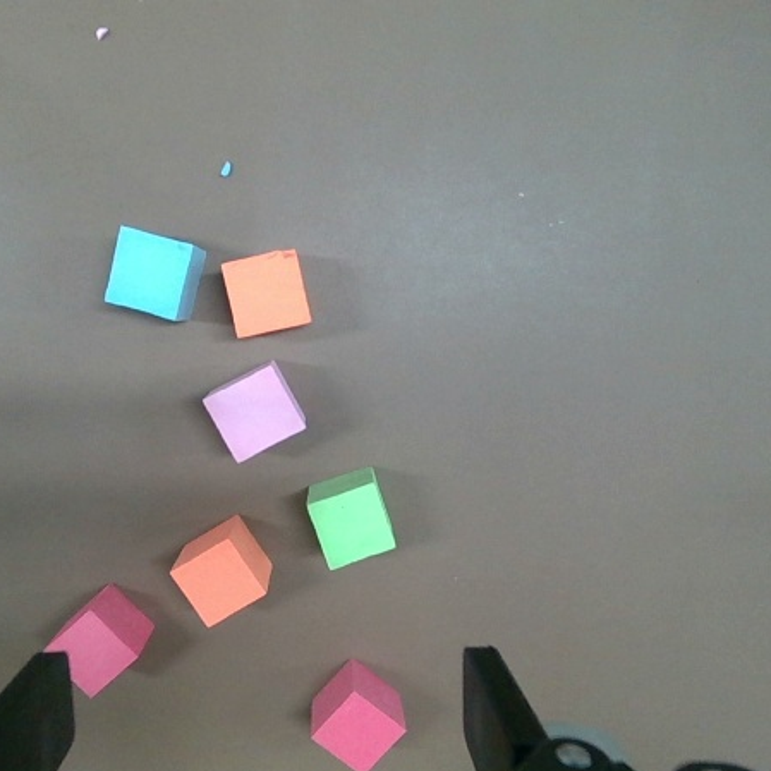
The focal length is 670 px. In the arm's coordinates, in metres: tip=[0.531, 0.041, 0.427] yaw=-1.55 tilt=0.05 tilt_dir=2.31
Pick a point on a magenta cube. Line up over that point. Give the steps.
Magenta cube: at (105, 636)
Where the gripper would land: (315, 408)
Error right in the picture ≈ -0.177 m
Error up in the picture ≈ -0.184 m
Picture right, in the arm's axes = (cos(yaw), sin(yaw)) = (cos(-1.55), sin(-1.55)) = (0.021, -1.000)
Picture up, in the arm's axes = (-sin(yaw), cos(yaw)) = (1.000, 0.021)
Move = error right · picture right + error up · picture up = -0.177 · (0.021, -1.000) + (-0.184) · (1.000, 0.021) = (-0.188, 0.173) m
Target = tip + move = (0.531, 0.041) + (-0.188, 0.173) = (0.343, 0.214) m
Distance to move = √((-0.188)² + 0.173²) = 0.255 m
Lined up already (within 0.02 m)? 0.255 ≥ 0.02, so no
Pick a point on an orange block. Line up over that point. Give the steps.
Orange block: at (224, 570)
Where the gripper would land: (315, 408)
Error right in the picture ≈ -0.076 m
Error up in the picture ≈ -0.127 m
Picture right, in the arm's axes = (cos(yaw), sin(yaw)) = (cos(-1.55), sin(-1.55)) = (0.021, -1.000)
Picture up, in the arm's axes = (-sin(yaw), cos(yaw)) = (1.000, 0.021)
Move = error right · picture right + error up · picture up = -0.076 · (0.021, -1.000) + (-0.127) · (1.000, 0.021) = (-0.129, 0.073) m
Target = tip + move = (0.531, 0.041) + (-0.129, 0.073) = (0.402, 0.114) m
Distance to move = √((-0.129)² + 0.073²) = 0.148 m
Lined up already (within 0.02 m)? 0.148 ≥ 0.02, so no
